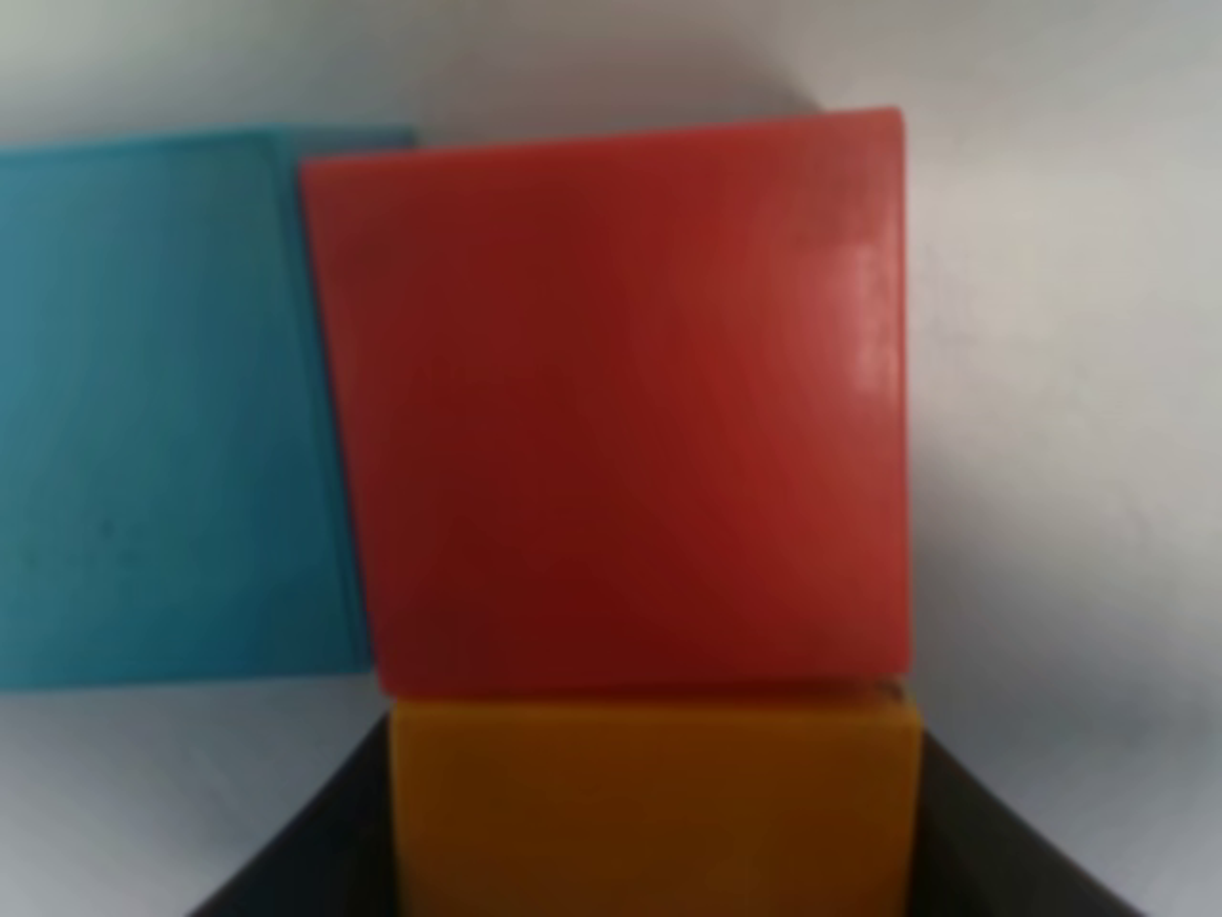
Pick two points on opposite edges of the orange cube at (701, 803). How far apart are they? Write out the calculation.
True size ≈ 4.1 cm
Edge pixels: (392, 803), (917, 803)
Size in pixels = 917 - 392 = 525 px
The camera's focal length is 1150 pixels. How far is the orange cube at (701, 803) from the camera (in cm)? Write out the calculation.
Distance from the camera = focal length · true size / size in pixels = 1150 · 4.1 / 525 = 9.0 cm
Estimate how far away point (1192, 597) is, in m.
0.130
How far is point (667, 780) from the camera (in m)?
0.091
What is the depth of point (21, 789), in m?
0.140
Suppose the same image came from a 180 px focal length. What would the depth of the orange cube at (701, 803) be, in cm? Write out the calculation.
Distance from the camera = focal length · true size / size in pixels = 180 · 4.1 / 525 = 1.4 cm
